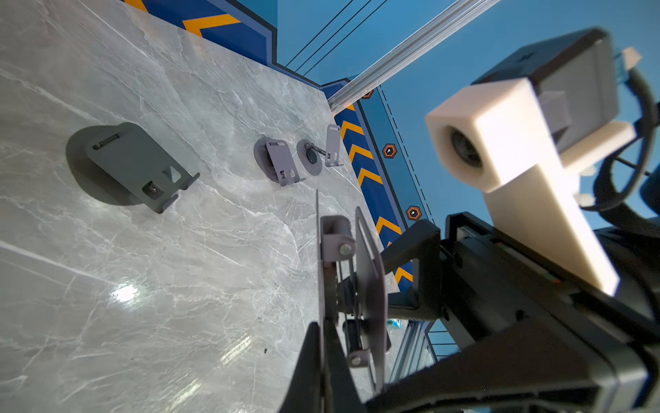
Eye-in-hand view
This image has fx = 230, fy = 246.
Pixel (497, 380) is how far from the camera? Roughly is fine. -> 0.07m
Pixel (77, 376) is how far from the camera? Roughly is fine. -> 0.17m
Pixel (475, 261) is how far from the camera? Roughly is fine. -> 0.12m
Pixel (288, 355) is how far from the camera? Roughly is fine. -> 0.32m
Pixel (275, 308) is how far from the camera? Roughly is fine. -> 0.33m
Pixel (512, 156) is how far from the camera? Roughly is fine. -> 0.08m
